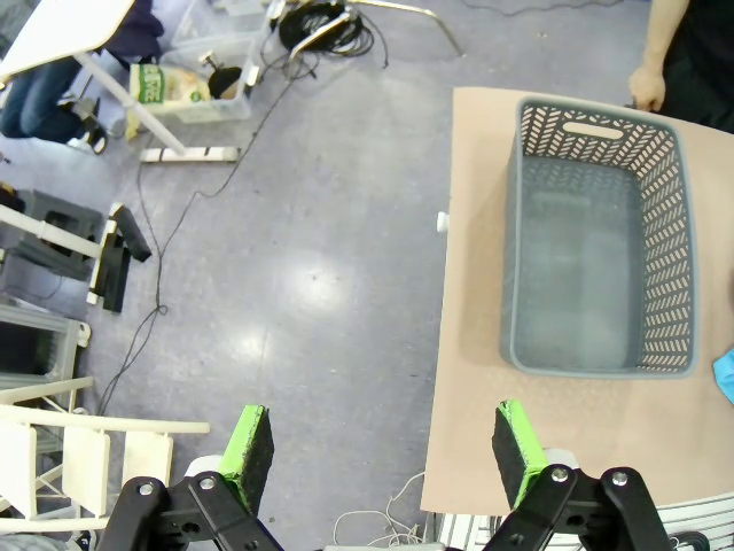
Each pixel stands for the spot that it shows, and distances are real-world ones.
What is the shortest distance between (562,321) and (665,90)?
0.61 m

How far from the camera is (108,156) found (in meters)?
1.76

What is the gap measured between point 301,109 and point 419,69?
516 mm

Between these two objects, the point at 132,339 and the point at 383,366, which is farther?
the point at 132,339

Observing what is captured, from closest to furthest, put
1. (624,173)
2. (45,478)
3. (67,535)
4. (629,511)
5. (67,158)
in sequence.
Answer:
(629,511)
(624,173)
(45,478)
(67,535)
(67,158)

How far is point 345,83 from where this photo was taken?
63.32 inches

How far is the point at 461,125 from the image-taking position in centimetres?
55.7

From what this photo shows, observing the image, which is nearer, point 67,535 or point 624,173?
point 624,173

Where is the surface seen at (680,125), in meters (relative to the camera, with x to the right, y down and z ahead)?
(0.512, -0.246, 0.510)

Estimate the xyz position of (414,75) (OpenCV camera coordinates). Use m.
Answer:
(0.195, -0.823, 1.568)

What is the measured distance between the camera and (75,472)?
0.99 m

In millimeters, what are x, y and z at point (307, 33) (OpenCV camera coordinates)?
(-272, -1113, 1683)

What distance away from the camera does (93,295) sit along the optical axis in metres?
1.55

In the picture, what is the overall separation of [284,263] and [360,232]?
29.4cm

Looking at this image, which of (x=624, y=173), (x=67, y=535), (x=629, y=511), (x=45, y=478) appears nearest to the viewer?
(x=629, y=511)

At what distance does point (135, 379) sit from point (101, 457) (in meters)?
0.52

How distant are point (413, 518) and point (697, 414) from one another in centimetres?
105.4

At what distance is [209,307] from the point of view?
4.901 ft

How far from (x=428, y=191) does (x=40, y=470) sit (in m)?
2.13

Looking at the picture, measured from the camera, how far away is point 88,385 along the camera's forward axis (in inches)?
57.40

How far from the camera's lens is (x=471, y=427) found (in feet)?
1.58

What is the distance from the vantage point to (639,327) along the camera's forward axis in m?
0.47

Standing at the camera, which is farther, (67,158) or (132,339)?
(67,158)
